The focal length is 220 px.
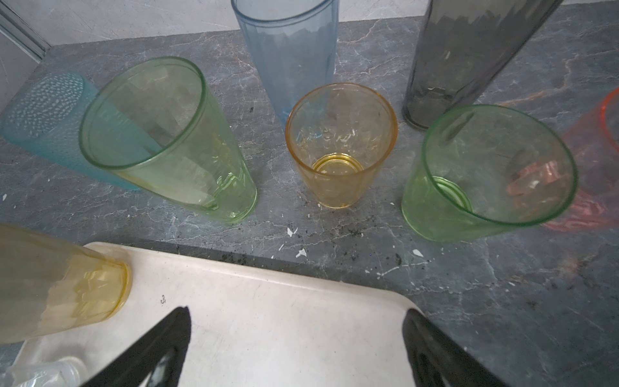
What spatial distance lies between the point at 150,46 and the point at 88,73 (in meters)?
0.13

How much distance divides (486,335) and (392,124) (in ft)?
0.58

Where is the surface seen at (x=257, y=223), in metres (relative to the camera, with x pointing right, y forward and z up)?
(-0.045, 0.242, -0.030)

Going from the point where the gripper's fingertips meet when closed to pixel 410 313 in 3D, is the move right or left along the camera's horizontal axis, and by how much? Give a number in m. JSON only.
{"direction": "right", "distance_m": 0.044}

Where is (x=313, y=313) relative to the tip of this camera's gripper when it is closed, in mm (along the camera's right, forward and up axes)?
(14, 102, -50)

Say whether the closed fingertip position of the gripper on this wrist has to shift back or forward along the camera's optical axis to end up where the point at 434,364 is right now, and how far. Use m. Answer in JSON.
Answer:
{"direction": "back", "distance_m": 0.029}

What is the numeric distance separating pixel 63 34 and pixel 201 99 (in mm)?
635

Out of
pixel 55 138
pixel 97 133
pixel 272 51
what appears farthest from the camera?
pixel 55 138

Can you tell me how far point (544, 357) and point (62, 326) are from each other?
15.12 inches

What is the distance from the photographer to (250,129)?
294mm

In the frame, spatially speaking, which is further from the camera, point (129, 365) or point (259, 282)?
point (259, 282)

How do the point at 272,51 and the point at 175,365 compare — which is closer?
the point at 175,365

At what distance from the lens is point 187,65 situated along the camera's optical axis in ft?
0.47

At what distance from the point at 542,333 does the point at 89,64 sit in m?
0.73

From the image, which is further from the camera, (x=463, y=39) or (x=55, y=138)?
(x=55, y=138)

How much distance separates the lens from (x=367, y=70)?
30.2 centimetres

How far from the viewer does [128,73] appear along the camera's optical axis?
0.485ft

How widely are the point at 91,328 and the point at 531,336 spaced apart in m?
0.40

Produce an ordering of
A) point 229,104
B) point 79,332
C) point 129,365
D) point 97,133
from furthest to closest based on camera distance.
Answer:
point 229,104
point 79,332
point 97,133
point 129,365

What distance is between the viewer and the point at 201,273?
0.23 meters

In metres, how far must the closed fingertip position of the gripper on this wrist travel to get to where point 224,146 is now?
0.12

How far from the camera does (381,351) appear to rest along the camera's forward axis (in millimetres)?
179

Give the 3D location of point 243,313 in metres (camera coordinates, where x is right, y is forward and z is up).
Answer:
(-0.052, 0.206, -0.105)

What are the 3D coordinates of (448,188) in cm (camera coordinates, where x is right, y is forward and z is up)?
(15.5, 22.1, 0.6)

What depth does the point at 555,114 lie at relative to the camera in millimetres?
237

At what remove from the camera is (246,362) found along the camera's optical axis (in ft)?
0.63

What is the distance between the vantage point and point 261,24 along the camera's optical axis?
0.487ft
